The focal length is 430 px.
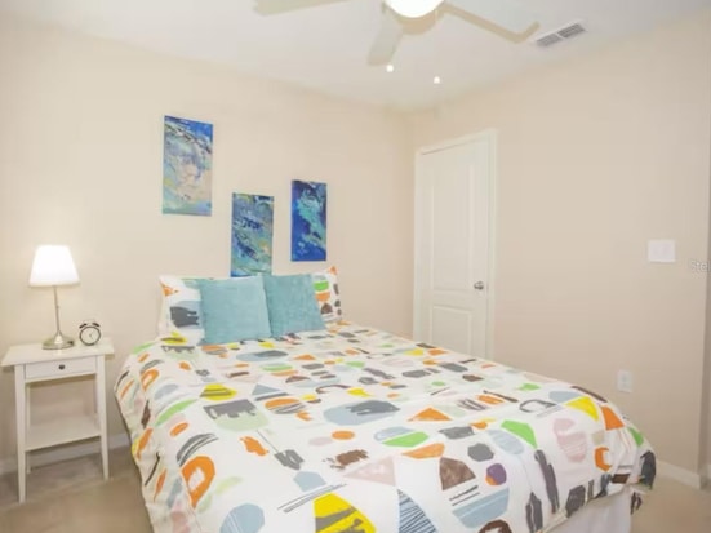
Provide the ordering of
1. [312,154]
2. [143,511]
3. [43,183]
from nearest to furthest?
[143,511], [43,183], [312,154]

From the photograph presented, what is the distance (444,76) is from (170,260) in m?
2.21

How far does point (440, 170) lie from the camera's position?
140 inches

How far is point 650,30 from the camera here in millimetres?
2382

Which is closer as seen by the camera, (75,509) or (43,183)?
(75,509)

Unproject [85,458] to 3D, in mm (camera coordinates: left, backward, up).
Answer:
(1538, -2411, -1096)

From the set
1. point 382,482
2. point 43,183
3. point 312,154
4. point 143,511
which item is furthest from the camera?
point 312,154

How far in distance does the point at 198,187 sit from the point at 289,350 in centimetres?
127

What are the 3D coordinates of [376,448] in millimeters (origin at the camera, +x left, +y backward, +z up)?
(-53, -1148, -482)

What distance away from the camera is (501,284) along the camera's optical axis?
3157 mm

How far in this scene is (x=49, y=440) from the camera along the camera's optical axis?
2.08 meters

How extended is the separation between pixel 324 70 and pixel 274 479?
2.63m

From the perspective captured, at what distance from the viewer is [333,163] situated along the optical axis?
11.1 ft

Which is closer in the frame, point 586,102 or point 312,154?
point 586,102

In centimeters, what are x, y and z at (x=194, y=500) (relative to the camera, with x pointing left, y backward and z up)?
(39, -103, -56)

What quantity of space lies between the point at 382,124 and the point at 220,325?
7.34 ft

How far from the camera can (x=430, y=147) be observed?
3.62 metres

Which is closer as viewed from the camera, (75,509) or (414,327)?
(75,509)

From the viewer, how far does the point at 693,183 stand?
7.44 ft

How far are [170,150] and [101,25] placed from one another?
723 mm

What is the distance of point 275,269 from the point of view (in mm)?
3106

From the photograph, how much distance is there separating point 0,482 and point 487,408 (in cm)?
241

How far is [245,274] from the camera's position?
2.95 m
